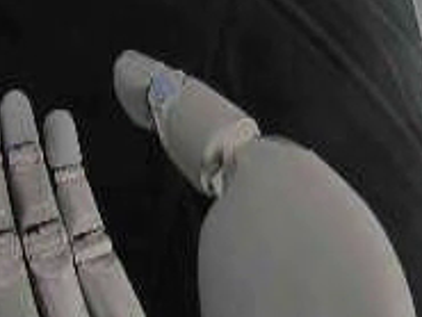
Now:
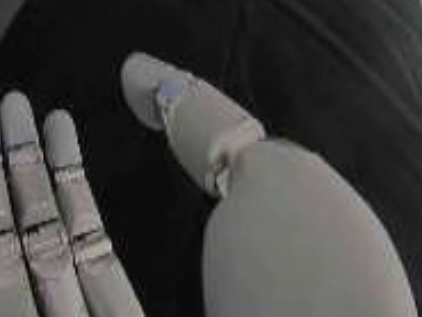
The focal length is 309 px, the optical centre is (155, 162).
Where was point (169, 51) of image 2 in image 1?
[156, 40]
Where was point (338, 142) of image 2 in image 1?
[325, 140]
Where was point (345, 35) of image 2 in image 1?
[337, 34]
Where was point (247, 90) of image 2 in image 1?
[235, 82]
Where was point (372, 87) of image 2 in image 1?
[362, 88]
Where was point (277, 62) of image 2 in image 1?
[266, 56]
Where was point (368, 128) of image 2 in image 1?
[356, 129]
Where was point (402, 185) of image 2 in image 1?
[389, 188]
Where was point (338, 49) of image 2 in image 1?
[329, 47]
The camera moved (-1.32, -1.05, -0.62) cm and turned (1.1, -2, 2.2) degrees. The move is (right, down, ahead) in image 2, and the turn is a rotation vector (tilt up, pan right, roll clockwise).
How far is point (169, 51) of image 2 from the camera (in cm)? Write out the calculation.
Same point in image 1: (156, 40)
Lens distortion: too large to triangulate
Depth by eye: about 77.8 cm
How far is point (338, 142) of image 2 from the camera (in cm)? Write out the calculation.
Same point in image 1: (325, 140)
Lens distortion: too large to triangulate
Depth by eye: about 96.0 cm
